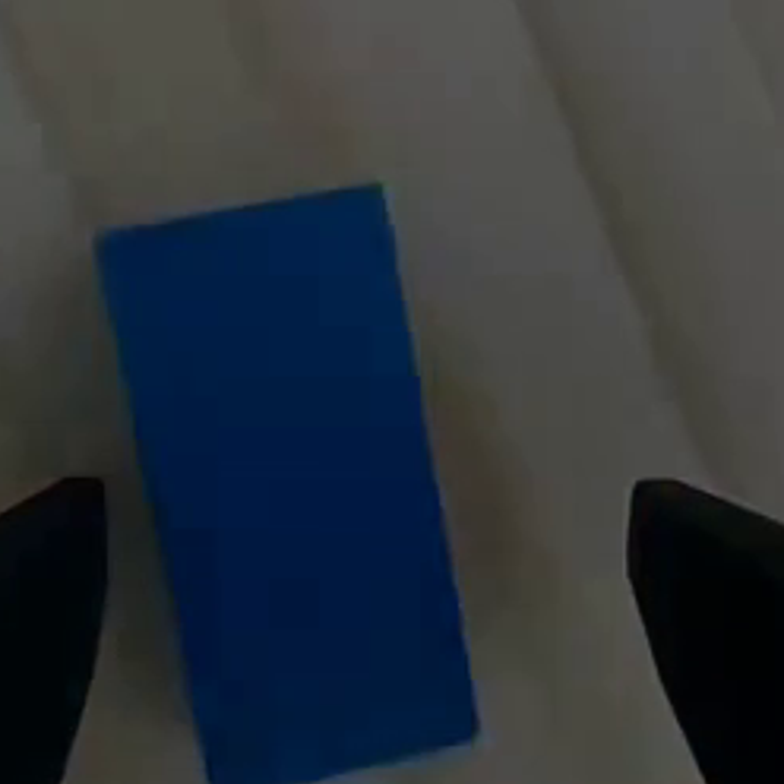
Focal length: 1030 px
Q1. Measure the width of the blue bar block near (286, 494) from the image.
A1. 2.9 centimetres

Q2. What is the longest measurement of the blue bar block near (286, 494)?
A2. 6.0 centimetres

